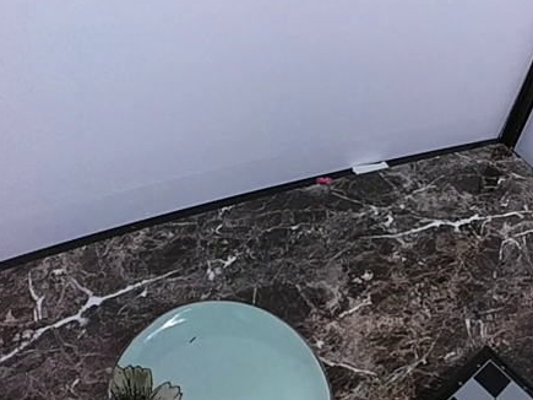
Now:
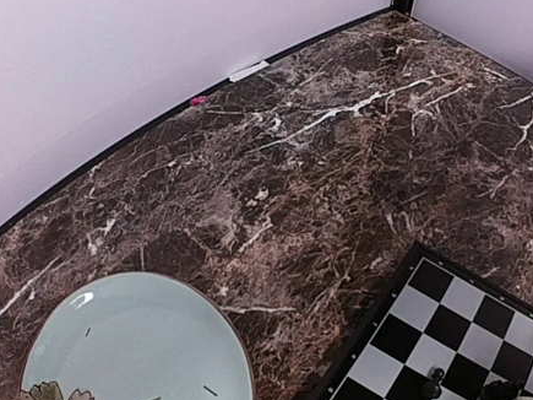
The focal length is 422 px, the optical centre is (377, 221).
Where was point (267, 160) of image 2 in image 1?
[376, 249]
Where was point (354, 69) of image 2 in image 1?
[460, 189]
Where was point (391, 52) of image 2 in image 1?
[493, 181]
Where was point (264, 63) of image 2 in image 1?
[384, 164]
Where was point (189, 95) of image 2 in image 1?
[316, 173]
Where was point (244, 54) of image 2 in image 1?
[370, 152]
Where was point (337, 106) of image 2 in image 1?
[442, 218]
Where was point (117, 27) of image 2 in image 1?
[278, 98]
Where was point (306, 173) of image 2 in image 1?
[407, 269]
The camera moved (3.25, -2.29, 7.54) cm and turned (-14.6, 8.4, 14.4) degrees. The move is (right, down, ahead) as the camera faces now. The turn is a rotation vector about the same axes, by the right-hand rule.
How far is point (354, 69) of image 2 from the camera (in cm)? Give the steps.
Same point in image 1: (460, 189)
Lens distortion: too large to triangulate
Depth by eye ≈ 55.7 cm
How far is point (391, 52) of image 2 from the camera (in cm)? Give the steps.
Same point in image 1: (493, 181)
Lens distortion: too large to triangulate
Depth by eye ≈ 60.0 cm
